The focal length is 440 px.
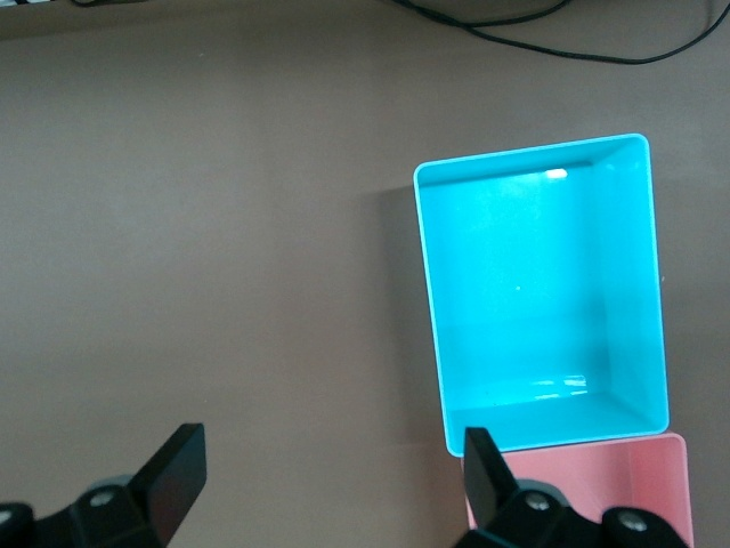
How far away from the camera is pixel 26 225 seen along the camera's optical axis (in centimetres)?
57.5

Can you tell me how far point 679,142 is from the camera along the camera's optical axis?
0.539m

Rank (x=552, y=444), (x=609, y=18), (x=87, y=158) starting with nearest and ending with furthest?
(x=552, y=444) < (x=609, y=18) < (x=87, y=158)

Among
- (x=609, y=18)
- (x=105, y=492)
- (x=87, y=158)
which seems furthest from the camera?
(x=87, y=158)

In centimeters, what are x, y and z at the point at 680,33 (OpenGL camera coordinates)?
(37.7, 29.2, -52.8)

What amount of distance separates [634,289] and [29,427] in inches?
31.39

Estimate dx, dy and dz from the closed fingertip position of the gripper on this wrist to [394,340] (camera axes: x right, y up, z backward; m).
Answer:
(0.045, -0.024, -0.409)

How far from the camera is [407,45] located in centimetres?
53.9

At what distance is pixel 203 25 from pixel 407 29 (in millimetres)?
253

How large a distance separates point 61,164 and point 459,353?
57.0 cm

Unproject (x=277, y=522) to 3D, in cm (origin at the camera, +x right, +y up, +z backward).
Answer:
(-12.4, -33.8, -60.2)

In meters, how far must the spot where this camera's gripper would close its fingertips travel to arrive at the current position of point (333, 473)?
0.477

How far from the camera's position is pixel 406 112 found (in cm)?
54.6

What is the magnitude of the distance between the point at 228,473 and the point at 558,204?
0.560m

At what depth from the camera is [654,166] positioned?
1.781ft

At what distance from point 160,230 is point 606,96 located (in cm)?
58.5

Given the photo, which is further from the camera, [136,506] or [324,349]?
[324,349]

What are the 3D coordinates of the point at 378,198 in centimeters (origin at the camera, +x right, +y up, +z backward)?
(1.3, 9.8, -55.7)

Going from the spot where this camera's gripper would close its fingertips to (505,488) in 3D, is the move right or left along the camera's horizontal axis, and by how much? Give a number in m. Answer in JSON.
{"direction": "right", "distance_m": 0.047}

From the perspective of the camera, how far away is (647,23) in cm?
52.8

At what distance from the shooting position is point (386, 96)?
54.5 centimetres

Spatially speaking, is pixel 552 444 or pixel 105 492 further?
pixel 552 444

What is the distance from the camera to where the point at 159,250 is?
1.878 ft

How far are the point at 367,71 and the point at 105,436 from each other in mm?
596

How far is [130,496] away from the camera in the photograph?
0.112 metres

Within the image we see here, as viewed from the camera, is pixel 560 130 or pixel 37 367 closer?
pixel 560 130

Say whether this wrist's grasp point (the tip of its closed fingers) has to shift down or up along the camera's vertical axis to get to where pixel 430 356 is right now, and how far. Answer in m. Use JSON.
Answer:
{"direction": "down", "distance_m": 0.045}
